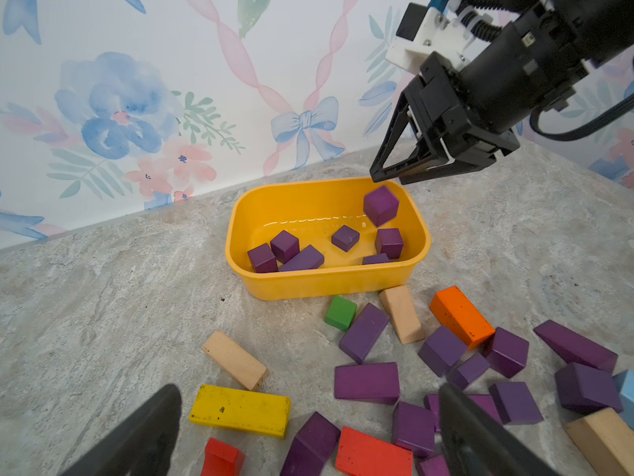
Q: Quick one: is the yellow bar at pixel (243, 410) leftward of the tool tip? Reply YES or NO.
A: YES
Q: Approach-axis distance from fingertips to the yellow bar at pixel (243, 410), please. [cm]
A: 9.1 centimetres
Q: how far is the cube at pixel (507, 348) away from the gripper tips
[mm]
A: 256 millimetres
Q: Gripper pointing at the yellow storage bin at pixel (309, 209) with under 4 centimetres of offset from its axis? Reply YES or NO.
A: NO
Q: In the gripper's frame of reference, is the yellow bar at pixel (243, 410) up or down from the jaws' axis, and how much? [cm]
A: down 15.3 centimetres
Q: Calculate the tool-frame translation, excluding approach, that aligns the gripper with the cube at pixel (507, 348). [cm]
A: right 19.2 centimetres, then down 11.5 centimetres
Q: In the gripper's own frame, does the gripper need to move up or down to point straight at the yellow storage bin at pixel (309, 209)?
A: down
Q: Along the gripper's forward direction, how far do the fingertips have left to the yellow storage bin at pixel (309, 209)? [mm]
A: 331 millimetres
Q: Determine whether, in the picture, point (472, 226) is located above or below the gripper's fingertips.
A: above
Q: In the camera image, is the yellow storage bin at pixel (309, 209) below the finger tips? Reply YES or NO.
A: NO
